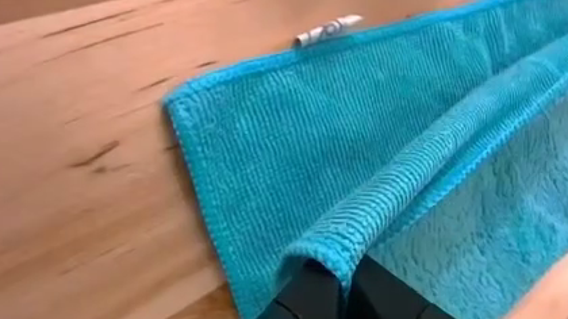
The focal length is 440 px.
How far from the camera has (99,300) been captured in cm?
12.6

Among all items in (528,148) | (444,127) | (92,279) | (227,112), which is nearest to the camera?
(92,279)

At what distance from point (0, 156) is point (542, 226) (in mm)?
244

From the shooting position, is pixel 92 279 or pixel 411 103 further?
pixel 411 103

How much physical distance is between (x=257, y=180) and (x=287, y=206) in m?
0.015

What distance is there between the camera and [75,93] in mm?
125

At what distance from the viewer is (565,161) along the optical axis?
0.244 metres

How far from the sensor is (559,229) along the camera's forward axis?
0.235 m

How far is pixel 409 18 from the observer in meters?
0.188

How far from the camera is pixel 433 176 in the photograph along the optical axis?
16.6 centimetres

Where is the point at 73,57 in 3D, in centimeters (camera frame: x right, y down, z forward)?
(-5.8, -2.8, 12.5)

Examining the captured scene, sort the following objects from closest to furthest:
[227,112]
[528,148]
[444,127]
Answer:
[227,112] → [444,127] → [528,148]

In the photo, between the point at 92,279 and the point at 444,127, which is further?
the point at 444,127

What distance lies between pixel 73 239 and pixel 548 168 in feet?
0.770

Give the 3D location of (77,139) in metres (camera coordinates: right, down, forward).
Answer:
(-0.057, -0.005, 0.125)

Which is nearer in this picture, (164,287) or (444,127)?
(164,287)

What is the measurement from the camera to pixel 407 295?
75 mm

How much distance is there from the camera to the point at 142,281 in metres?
0.132

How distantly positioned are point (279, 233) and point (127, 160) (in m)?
0.056

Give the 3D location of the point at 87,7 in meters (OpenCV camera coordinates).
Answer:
(-0.054, -0.042, 0.127)

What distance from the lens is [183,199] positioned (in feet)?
0.457

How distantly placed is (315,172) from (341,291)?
8.3 centimetres

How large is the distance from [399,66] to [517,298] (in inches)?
5.41
